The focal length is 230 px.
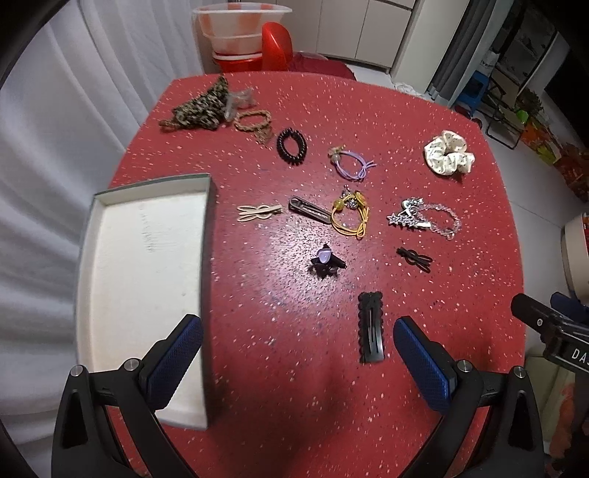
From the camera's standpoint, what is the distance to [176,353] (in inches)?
3.17

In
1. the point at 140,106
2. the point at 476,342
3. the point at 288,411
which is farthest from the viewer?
the point at 140,106

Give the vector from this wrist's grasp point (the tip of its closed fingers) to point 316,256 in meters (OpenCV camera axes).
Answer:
(0.023, -0.028, 0.126)

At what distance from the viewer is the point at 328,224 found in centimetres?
26.8

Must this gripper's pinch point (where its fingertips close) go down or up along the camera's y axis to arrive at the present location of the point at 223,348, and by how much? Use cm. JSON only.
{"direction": "down", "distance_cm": 7.1}

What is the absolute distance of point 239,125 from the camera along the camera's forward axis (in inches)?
11.94

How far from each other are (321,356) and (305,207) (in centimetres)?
17.4

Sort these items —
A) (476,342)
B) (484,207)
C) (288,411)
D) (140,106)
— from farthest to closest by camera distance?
(140,106), (484,207), (476,342), (288,411)

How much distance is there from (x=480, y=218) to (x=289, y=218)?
0.320m

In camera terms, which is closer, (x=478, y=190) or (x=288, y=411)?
(x=288, y=411)

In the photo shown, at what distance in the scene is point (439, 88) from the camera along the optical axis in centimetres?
106.1

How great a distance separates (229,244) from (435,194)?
0.989ft

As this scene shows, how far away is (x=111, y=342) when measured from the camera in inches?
8.23

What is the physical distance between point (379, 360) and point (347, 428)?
9.2cm

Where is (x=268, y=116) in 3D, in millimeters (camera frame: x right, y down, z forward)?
(-44, -210, 309)

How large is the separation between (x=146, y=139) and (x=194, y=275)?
0.922 ft

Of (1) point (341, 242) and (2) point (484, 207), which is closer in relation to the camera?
(1) point (341, 242)

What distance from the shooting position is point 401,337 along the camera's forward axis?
0.099m

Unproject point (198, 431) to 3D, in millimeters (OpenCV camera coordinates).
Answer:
(-117, 216, 190)

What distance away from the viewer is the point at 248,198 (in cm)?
27.4

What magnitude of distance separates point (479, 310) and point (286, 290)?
0.283 metres

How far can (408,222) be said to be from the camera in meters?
0.268

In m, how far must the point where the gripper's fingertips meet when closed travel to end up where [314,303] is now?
0.115

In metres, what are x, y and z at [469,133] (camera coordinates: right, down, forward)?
(0.394, -0.269, 0.356)

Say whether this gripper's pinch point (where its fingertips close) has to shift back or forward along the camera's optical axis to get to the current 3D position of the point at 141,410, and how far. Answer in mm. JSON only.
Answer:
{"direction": "back", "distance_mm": 86}

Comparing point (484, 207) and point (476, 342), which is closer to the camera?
point (476, 342)

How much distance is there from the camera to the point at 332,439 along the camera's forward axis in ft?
0.643
